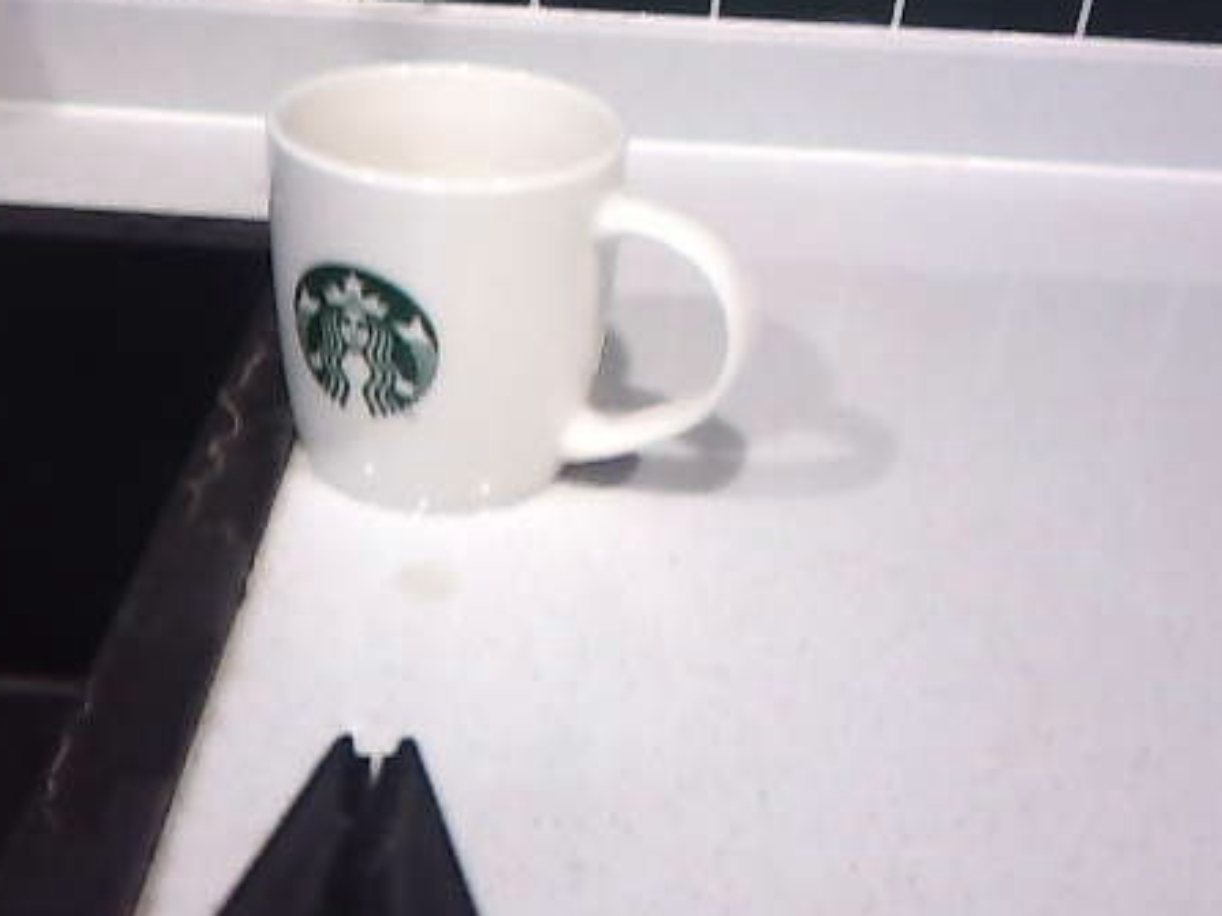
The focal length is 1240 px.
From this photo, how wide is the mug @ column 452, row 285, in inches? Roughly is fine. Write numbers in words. Four inches
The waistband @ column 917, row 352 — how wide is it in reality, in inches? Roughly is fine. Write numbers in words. Not in frame
